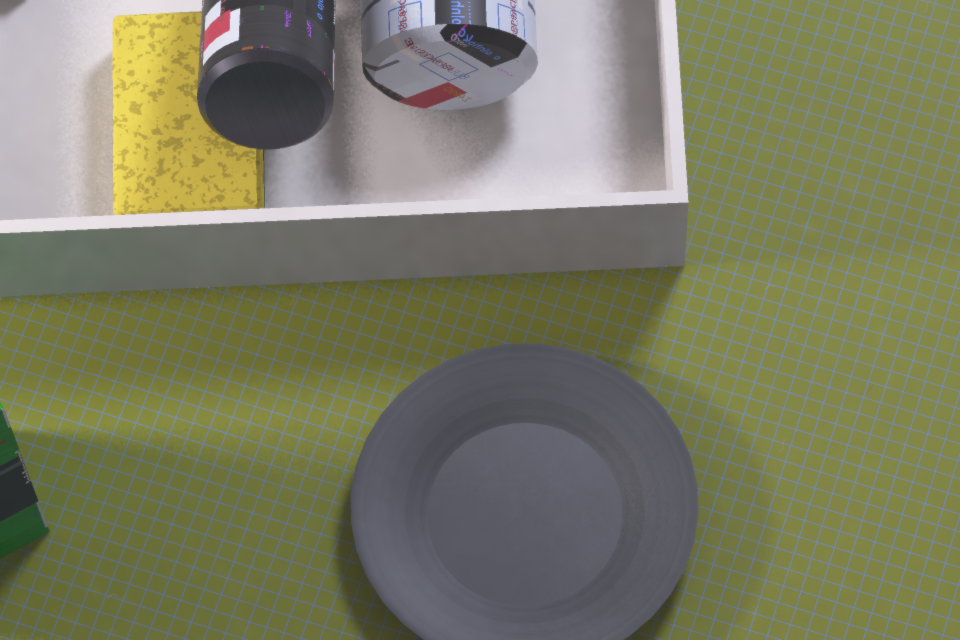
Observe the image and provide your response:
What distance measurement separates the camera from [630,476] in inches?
73.74

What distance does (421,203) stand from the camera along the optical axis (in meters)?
1.860

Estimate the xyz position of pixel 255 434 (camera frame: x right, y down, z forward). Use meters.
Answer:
(-0.111, 0.057, 1.895)

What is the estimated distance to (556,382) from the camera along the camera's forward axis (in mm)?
1888

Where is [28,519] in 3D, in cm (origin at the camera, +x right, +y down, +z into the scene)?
(-21.8, 9.6, 185.0)

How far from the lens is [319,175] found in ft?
6.388

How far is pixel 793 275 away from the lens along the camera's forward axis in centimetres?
192.2

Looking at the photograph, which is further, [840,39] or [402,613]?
[840,39]

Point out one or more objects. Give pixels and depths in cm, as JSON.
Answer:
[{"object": "plate", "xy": [524, 499], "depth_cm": 187.3}]

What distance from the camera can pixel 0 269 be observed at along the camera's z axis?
189.8 centimetres

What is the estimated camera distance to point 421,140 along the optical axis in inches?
76.91

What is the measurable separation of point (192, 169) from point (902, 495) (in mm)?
387

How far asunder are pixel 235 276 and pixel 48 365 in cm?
10.3

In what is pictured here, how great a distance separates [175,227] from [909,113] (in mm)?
383

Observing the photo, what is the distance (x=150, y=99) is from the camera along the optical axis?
1932mm

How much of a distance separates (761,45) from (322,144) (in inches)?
9.12
